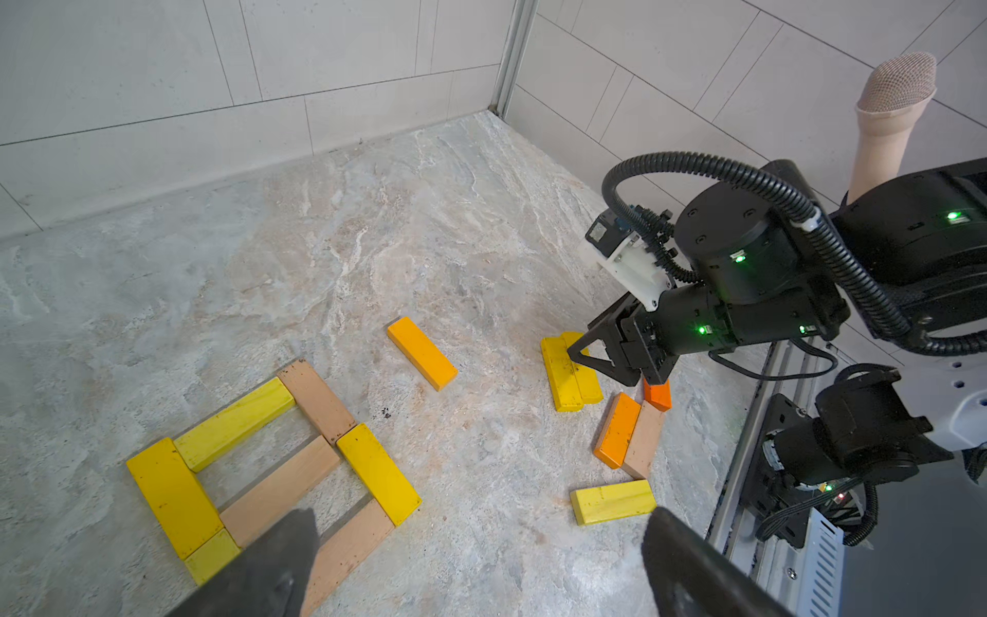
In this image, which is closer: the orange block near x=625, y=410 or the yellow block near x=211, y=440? yellow block
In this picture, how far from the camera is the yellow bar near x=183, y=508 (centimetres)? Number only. 26
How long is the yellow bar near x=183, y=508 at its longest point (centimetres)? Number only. 9
